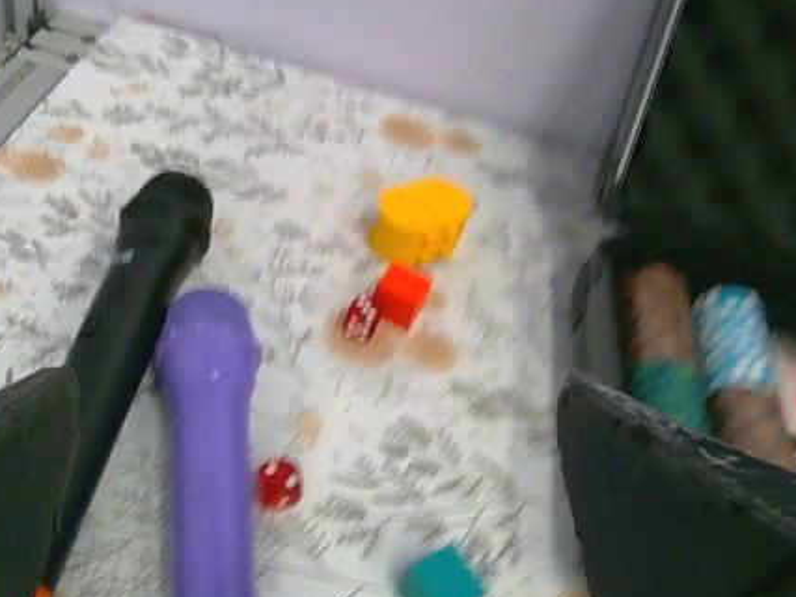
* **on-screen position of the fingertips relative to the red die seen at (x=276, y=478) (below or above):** above
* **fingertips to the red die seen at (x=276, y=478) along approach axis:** 8.2cm
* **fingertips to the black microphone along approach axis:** 21.3cm
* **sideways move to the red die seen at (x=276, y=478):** 1.8cm to the left
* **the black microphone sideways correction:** 7.7cm to the left
